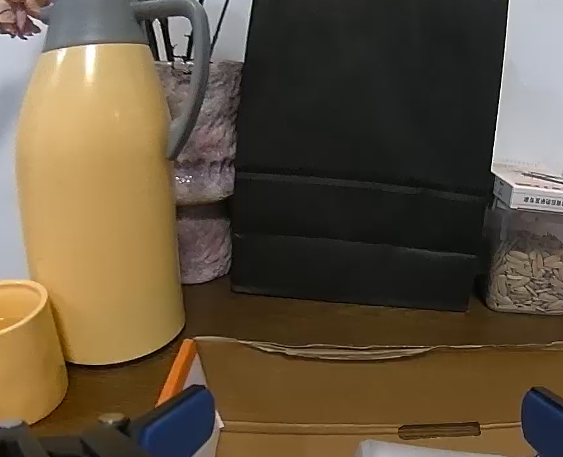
1. I need to know: is the spot at x=54, y=298 nearer the camera than the spot at x=440, y=292 is? Answer yes or no.
yes
2. Compute the depth of the spot at x=394, y=304 in camera coordinates. I need it in centimetres. Leave out the unit.
47.4
3. what is distance of the spot at x=128, y=144 to the camera
I need it in centimetres. Leave out the unit.
33.6
4. distance from camera to the spot at x=35, y=71 (centimetres)? Leave out the unit.
32.5
5. I'd like the distance from the camera to the spot at x=377, y=426. I need it in centimetres. Leave out the unit.
28.7
6. How far is it from the spot at x=35, y=71 over to the spot at x=394, y=304 (centimetres)? Leave out the unit.
40.6
7. How far apart, point to point, are the spot at x=54, y=298 and the spot at x=440, y=292 (centimetres)? Leave out the unit.
36.5
